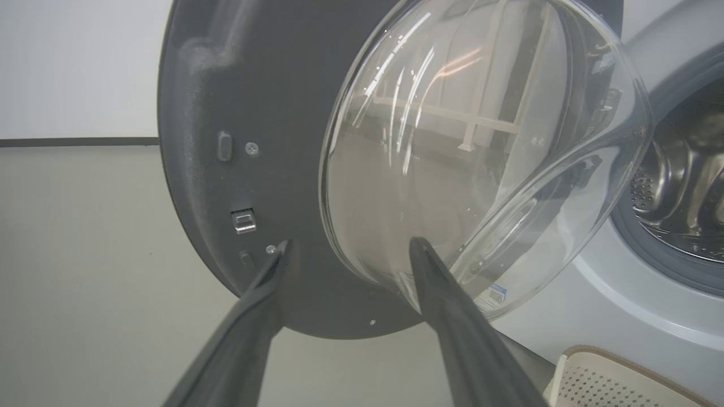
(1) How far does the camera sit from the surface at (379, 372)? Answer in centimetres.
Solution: 51.1 centimetres
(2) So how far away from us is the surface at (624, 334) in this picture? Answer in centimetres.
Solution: 43.3 centimetres
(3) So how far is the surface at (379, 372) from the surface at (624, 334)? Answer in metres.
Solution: 0.416 metres
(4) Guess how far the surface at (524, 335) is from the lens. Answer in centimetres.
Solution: 57.3 centimetres
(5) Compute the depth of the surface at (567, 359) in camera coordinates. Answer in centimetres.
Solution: 48.0 centimetres
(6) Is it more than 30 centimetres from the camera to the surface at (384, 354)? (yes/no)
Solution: Yes
